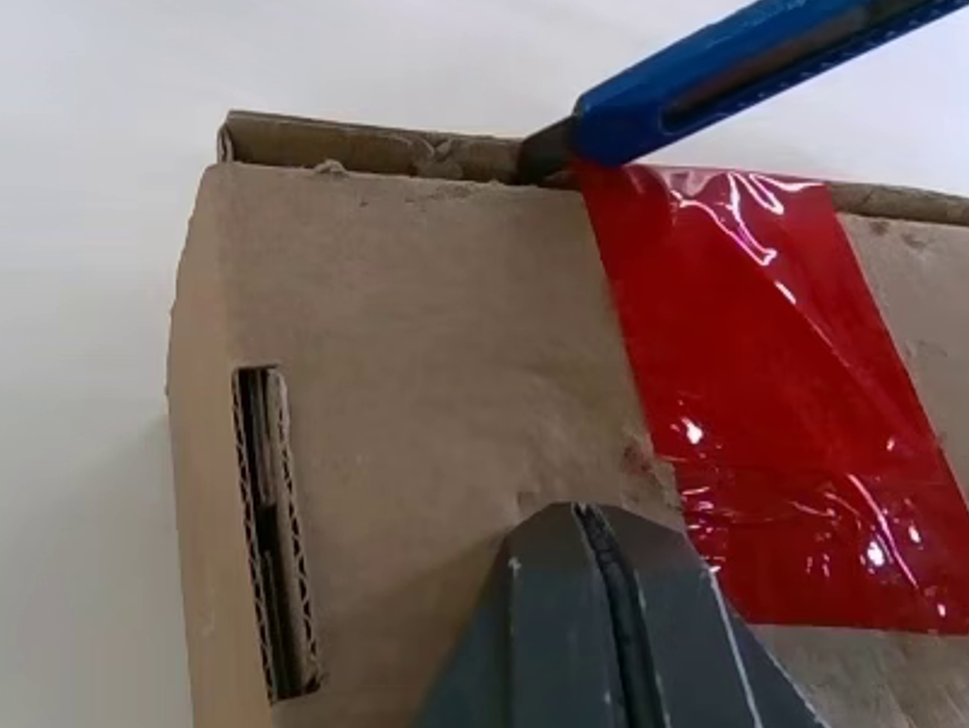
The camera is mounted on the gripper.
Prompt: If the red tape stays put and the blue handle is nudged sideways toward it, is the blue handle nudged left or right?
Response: right

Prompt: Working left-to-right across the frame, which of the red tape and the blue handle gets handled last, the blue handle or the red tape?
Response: the red tape

